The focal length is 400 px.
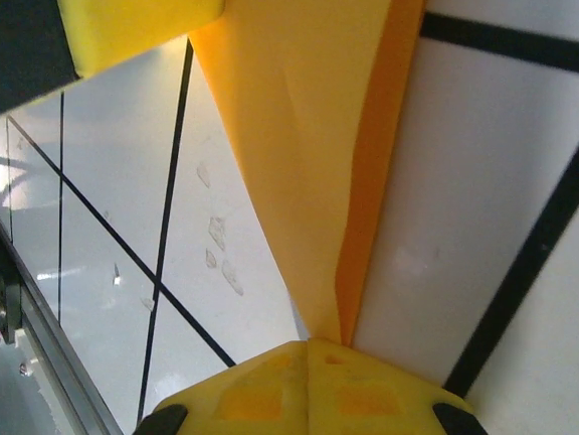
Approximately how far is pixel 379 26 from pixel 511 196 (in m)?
0.037

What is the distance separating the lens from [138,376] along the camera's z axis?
17.2 centimetres

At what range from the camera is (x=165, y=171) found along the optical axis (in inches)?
5.19

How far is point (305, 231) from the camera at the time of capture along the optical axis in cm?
9.0

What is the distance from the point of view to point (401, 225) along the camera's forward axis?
2.94 inches

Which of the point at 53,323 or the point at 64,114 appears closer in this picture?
the point at 64,114

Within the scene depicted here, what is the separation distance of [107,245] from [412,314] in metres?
0.144

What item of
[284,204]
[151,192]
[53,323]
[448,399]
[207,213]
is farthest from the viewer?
[53,323]

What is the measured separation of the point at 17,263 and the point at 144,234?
216 millimetres

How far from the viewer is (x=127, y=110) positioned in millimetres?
145

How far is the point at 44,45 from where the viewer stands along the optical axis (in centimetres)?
7.7

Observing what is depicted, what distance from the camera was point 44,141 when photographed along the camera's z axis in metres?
0.215

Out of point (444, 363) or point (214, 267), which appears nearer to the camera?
point (444, 363)

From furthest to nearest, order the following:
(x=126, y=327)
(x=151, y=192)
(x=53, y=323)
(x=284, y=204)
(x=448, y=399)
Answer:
(x=53, y=323), (x=126, y=327), (x=151, y=192), (x=284, y=204), (x=448, y=399)

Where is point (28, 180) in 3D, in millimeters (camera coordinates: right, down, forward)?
(-162, -23, 248)

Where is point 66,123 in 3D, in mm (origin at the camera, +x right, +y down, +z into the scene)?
(-106, -45, 189)

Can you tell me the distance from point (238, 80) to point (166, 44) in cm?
3.9

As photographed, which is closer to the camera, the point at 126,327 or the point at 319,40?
the point at 319,40

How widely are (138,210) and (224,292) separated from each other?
0.180ft

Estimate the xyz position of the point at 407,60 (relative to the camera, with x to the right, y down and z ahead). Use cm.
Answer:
(2.1, -2.7, 6.8)

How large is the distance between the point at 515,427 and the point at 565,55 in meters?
0.059

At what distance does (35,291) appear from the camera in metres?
0.273

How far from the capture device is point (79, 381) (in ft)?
0.757
